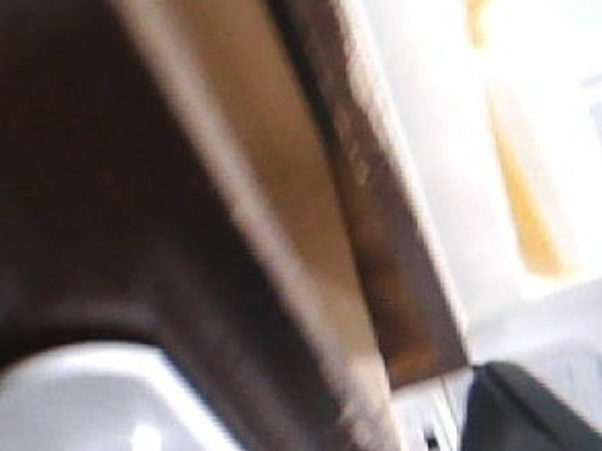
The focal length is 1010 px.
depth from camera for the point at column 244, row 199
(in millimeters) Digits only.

132

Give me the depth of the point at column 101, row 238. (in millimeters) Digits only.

126

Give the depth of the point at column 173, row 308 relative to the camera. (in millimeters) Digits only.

139

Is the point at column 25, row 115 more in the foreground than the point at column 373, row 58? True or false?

true

